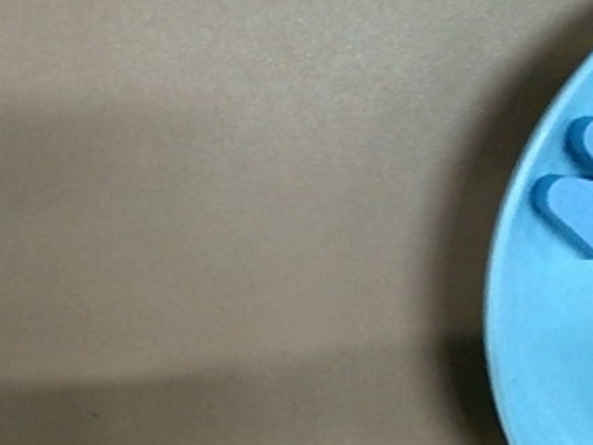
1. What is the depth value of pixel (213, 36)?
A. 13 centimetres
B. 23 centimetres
B
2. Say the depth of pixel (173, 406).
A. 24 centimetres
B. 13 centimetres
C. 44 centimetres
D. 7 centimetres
A
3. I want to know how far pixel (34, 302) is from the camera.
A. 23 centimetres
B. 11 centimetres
A
